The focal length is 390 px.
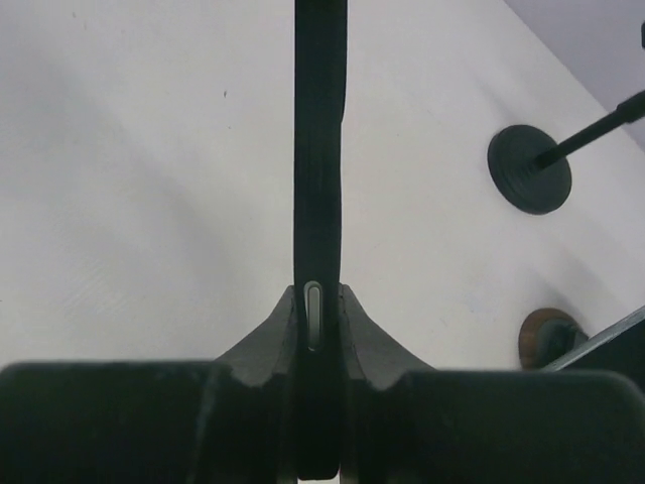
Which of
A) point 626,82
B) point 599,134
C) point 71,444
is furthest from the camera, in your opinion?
point 626,82

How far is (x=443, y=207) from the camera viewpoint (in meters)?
0.414

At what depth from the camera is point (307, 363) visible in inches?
4.02

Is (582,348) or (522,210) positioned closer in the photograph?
(582,348)

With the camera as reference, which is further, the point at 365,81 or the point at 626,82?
the point at 626,82

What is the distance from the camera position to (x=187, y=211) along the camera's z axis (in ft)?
1.077

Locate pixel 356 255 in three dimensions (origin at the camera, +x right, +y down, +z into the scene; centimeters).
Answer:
(3.0, 0.8, 36.5)

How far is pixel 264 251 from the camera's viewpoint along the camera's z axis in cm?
33.9

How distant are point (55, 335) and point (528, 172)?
478 mm

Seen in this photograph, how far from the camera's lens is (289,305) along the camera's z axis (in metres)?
0.118

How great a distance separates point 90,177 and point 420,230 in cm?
29.9

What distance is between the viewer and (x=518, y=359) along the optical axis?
1.280 ft

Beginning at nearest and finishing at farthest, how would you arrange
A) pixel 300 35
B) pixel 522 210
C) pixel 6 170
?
pixel 300 35
pixel 6 170
pixel 522 210

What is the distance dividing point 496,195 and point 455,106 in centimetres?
11.6

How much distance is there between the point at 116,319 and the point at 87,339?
2.3cm

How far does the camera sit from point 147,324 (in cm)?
29.4

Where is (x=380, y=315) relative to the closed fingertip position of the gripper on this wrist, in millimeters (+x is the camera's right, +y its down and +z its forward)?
(53, 44, 207)

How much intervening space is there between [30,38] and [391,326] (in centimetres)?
39.5

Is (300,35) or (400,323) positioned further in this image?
(400,323)

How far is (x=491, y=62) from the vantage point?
0.507m

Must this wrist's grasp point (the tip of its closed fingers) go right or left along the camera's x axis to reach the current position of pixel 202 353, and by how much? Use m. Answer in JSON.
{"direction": "left", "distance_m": 0.092}

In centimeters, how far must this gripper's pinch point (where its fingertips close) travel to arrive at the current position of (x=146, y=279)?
20.5

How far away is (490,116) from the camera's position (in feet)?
1.560

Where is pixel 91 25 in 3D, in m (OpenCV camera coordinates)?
(-0.208, -0.198, 0.348)

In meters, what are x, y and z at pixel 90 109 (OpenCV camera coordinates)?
(-0.196, -0.116, 0.326)

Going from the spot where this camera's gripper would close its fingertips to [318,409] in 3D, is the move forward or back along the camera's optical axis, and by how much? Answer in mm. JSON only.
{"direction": "back", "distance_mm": 47}

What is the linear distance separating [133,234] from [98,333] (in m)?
0.078
